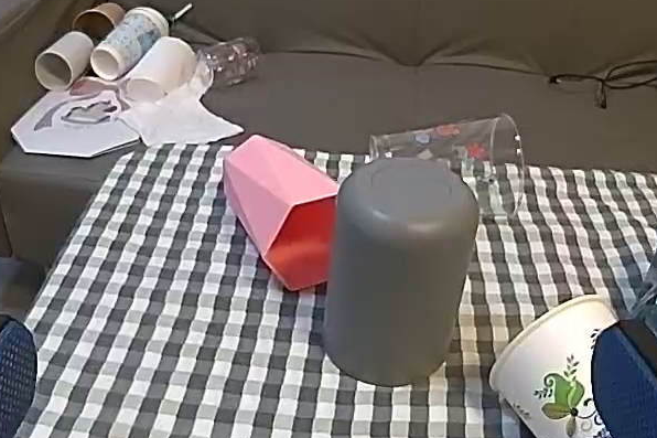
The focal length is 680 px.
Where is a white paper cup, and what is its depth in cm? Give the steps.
Pixel: (64, 59)
Endpoints: (38, 83), (91, 39)
Apparent size = √((91 - 38)² + (83 - 39)²) = 69 px
Real size ≈ 11.4 cm
Depth = focal length × real size / apparent size = 680 × 11.4 / 69 = 112.3 cm
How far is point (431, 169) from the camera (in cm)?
32.7
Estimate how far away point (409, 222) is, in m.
0.293
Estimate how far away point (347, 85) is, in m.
1.119
